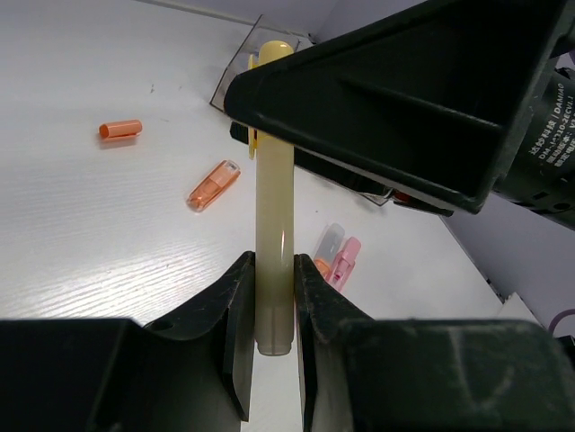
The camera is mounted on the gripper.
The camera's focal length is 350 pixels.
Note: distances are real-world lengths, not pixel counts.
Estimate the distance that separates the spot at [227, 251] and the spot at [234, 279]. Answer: 270 millimeters
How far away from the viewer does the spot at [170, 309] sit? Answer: 310 millimeters
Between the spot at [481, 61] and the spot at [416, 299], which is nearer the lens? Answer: the spot at [481, 61]
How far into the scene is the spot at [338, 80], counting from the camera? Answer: 103 millimeters
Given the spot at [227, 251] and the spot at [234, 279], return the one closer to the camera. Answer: the spot at [234, 279]
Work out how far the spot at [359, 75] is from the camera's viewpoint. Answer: 102 millimeters
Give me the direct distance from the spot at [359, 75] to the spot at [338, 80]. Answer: 6 millimeters
